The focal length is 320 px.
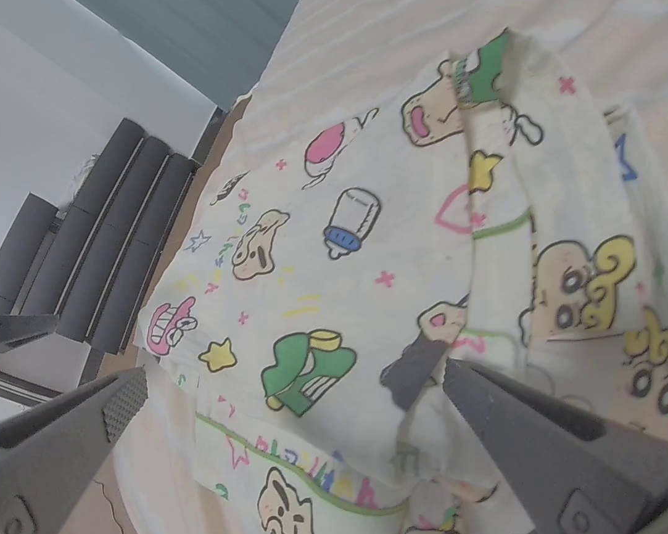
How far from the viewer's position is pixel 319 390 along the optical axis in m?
0.125

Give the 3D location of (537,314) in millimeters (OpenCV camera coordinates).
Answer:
(73, 19, 107)

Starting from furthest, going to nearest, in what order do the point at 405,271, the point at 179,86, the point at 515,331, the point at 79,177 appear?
the point at 179,86
the point at 79,177
the point at 405,271
the point at 515,331

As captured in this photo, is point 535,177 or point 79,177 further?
point 79,177

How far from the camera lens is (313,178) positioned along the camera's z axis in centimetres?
18.2

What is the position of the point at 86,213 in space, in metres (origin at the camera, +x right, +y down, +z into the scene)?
(-1.226, -0.227, 1.289)

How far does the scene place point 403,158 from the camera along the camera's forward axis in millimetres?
137

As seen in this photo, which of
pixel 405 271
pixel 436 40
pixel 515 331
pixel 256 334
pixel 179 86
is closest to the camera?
pixel 515 331

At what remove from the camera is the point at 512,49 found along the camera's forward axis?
0.334ft

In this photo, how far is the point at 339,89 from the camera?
11.44 inches

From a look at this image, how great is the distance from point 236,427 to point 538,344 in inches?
6.19

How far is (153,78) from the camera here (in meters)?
1.513

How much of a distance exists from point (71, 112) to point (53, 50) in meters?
0.377

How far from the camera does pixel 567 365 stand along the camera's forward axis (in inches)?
3.61

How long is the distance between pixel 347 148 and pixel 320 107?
6.69 inches

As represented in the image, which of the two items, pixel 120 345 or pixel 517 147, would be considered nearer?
pixel 517 147

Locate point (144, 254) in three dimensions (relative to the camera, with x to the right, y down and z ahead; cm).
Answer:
(-100.7, -3.8, 153.2)

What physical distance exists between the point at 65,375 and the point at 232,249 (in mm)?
1920

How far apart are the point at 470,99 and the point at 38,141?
1886mm

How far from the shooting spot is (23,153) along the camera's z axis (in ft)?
3.447

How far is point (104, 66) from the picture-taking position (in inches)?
49.99

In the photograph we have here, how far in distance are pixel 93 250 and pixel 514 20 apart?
1749 millimetres
